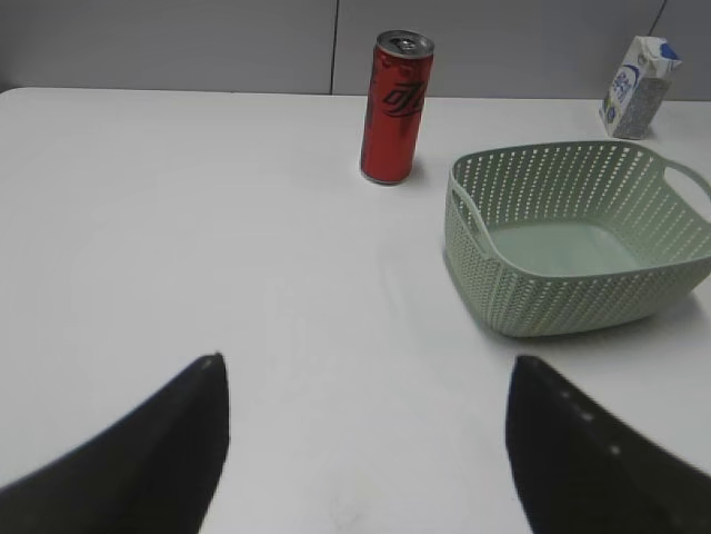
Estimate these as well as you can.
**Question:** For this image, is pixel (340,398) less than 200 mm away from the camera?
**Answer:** no

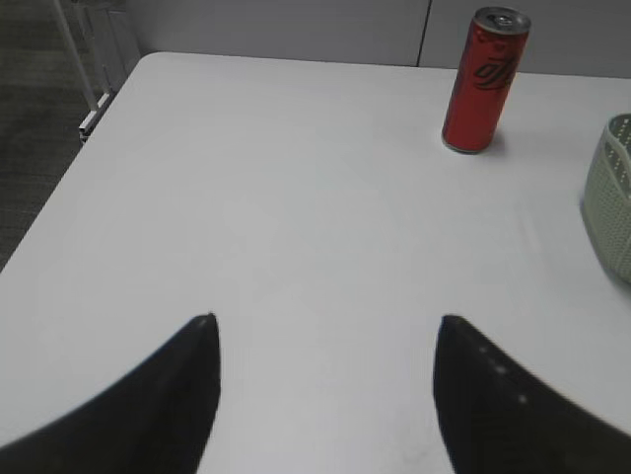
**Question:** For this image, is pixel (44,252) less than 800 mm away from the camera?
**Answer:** yes

